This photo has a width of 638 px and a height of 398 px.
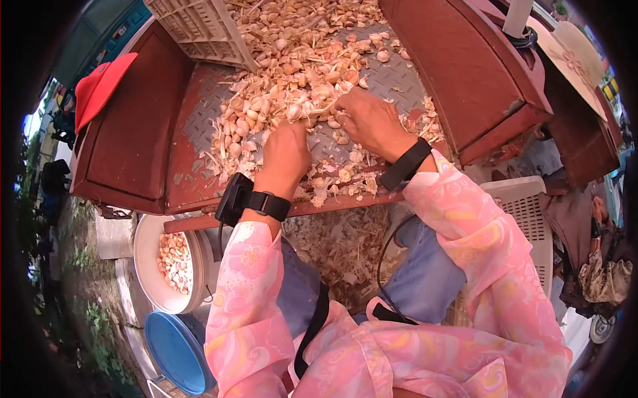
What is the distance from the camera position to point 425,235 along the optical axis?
0.318m

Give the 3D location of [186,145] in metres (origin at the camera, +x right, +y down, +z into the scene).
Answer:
(-0.325, -0.133, 0.377)

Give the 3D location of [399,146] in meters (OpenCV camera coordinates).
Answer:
(0.092, -0.072, 0.241)

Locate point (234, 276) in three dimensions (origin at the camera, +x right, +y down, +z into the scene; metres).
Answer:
(-0.103, 0.081, 0.201)

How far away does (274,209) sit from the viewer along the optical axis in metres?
0.235

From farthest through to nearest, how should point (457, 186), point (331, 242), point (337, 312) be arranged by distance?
point (331, 242), point (337, 312), point (457, 186)

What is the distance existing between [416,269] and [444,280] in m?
0.055

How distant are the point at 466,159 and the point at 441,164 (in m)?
0.124

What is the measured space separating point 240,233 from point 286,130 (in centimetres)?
15.0

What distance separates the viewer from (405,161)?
0.232m

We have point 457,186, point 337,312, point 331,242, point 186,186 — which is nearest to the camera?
point 457,186

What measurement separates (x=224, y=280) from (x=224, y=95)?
1.399 feet

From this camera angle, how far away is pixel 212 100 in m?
0.405

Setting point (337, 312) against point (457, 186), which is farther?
point (337, 312)

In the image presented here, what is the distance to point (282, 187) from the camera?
0.794 feet

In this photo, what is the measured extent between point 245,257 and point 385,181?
0.628 feet

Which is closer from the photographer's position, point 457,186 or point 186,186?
point 457,186

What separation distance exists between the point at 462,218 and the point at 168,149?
585 millimetres

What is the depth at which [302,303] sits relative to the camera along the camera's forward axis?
0.376 meters

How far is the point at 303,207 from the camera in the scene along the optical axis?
347mm

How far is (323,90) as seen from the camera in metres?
0.340

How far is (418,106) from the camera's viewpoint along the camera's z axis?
363 mm

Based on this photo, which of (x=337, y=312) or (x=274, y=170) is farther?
(x=337, y=312)
